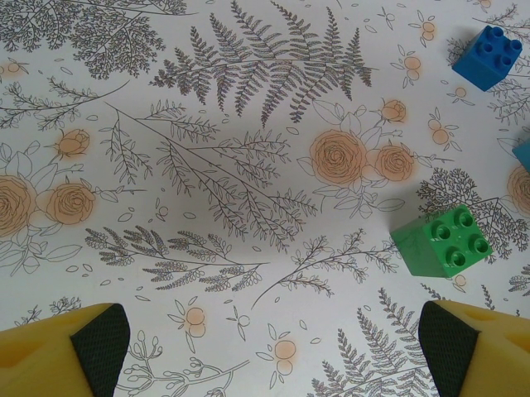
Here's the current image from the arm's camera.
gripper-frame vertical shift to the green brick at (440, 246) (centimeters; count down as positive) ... 2.9
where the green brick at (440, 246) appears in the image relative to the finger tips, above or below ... above
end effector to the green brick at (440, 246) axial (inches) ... 3.1
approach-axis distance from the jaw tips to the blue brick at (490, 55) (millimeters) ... 182
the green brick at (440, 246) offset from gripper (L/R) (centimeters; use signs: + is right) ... 9.4
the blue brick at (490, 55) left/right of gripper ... right
